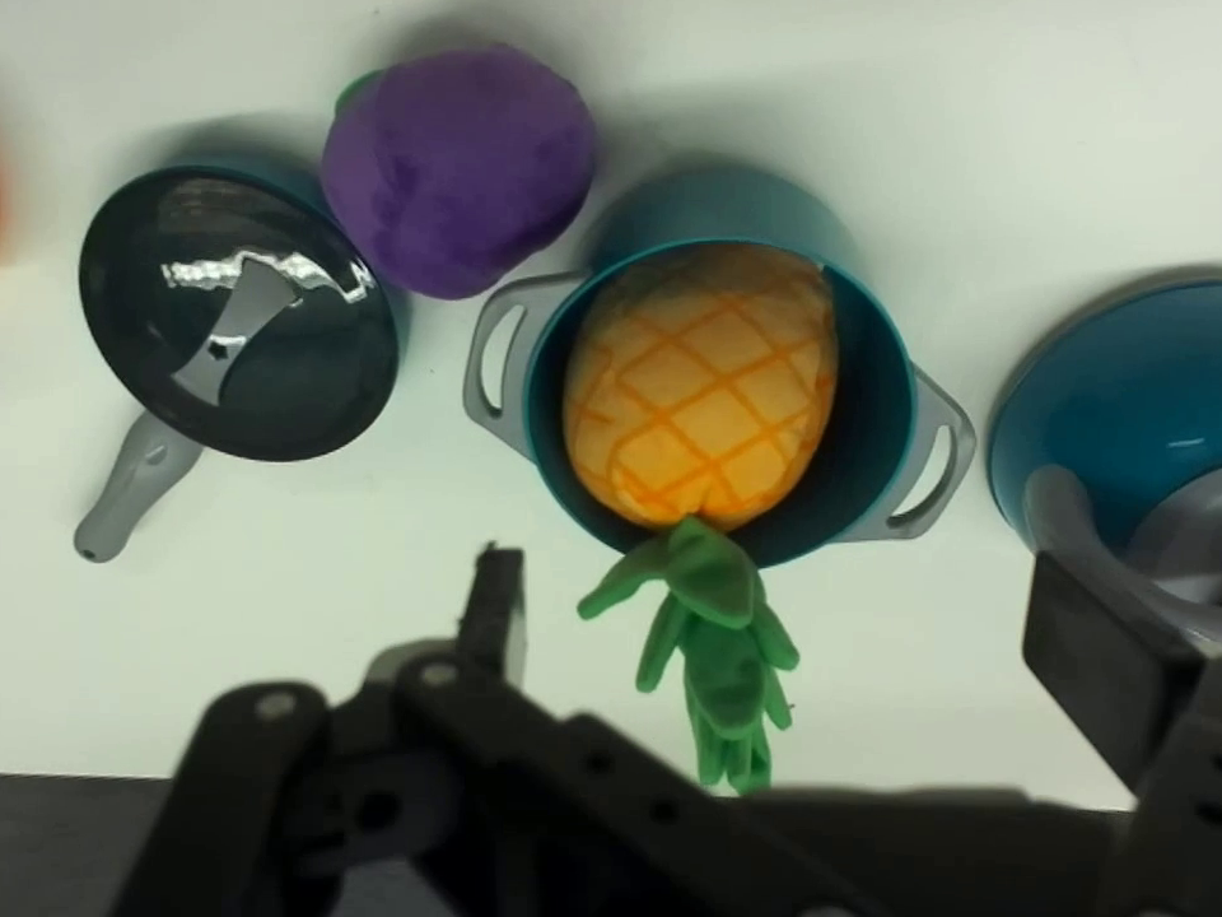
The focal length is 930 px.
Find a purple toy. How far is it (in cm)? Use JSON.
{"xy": [461, 166], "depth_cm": 25.9}
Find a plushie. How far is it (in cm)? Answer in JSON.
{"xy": [708, 383], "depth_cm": 24.7}
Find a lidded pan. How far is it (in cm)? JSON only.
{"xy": [245, 330], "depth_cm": 31.3}
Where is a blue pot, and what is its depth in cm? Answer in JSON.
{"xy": [728, 204], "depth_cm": 27.0}
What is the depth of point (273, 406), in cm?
33.9
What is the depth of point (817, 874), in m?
0.07
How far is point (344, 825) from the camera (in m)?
0.11
